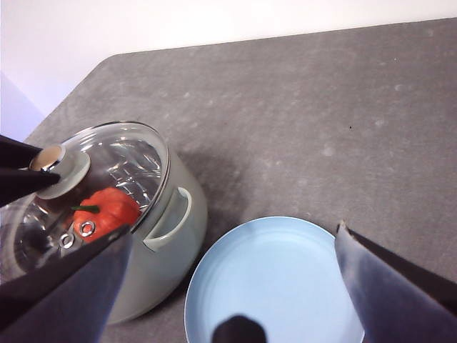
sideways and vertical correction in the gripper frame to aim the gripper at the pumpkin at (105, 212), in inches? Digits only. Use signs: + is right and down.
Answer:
(-6.2, 4.7)
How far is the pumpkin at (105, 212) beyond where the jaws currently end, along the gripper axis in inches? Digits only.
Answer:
9.3
